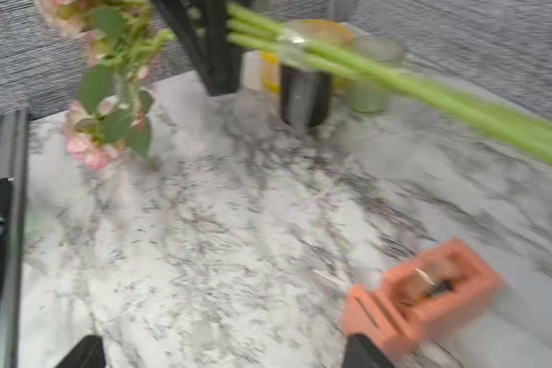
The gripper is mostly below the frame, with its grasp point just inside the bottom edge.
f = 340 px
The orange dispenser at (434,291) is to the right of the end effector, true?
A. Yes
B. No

A

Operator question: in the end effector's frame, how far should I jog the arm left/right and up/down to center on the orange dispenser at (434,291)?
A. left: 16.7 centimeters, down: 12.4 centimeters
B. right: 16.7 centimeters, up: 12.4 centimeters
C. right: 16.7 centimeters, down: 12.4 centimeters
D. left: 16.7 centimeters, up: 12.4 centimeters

C

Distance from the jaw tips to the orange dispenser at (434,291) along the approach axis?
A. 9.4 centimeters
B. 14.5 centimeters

B

